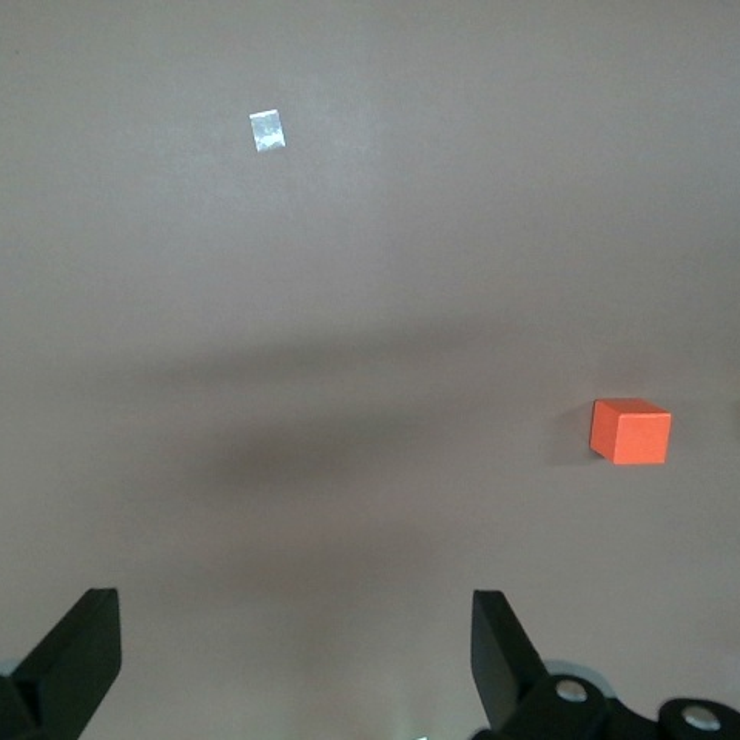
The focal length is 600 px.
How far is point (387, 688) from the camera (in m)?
0.64
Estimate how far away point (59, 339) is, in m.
0.53
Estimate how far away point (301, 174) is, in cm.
51.0
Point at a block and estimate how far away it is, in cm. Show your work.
Pixel: (631, 427)
Endpoints: (631, 398), (631, 464)
Apparent span = 464 - 398 = 66 px
True span ~ 6.4 cm
Distance = focal length * true span / apparent span = 600 * 6.4 / 66 = 58.2 cm
